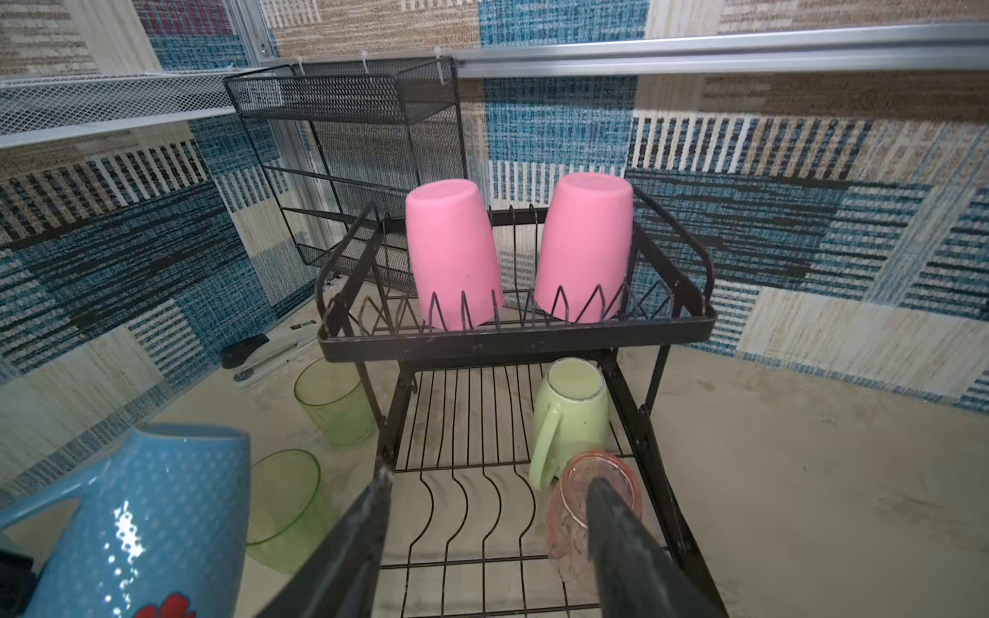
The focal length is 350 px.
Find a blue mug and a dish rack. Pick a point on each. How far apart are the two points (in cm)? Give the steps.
Blue mug: pixel (149, 550), depth: about 15.5 cm
Dish rack: pixel (461, 559), depth: about 33.8 cm
Offset in the image plane: about 17.9 cm
Depth offset = 33.8 - 15.5 = 18.3 cm
Distance = sqrt(offset in the image plane^2 + depth offset^2) = sqrt(17.9^2 + 18.3^2) = 25.6 cm
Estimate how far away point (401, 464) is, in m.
0.41
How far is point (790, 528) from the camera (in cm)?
35.5
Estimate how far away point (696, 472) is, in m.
0.40
